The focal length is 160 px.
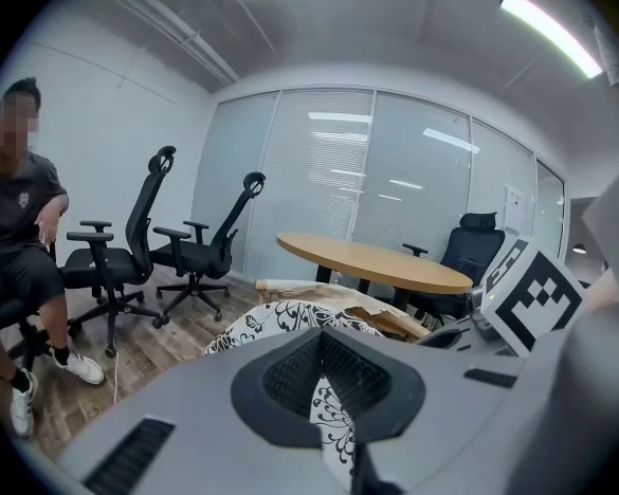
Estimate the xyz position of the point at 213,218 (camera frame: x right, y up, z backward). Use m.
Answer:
(-1.222, 0.365, -1.850)

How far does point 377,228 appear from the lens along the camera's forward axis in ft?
4.423

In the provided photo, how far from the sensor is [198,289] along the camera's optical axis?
3.533 feet

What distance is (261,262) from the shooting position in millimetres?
1716

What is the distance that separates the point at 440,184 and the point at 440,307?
109.8 cm

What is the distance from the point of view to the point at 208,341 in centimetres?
83.4

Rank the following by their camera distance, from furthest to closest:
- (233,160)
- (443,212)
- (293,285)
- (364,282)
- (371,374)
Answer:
(233,160) → (443,212) → (364,282) → (293,285) → (371,374)

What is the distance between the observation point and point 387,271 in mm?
393

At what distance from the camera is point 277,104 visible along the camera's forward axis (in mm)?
1464

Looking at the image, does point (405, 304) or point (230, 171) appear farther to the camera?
point (230, 171)

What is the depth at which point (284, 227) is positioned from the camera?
1.603 meters

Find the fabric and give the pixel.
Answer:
(294, 315)

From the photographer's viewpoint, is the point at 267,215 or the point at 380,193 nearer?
the point at 380,193

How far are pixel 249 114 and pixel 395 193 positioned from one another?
6.338ft

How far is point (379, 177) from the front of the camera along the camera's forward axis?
4.230 ft

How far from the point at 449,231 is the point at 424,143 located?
0.858m

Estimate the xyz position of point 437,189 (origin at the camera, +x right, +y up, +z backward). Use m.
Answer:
(1.152, 0.524, -1.150)

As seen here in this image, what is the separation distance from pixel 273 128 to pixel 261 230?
45.19 inches
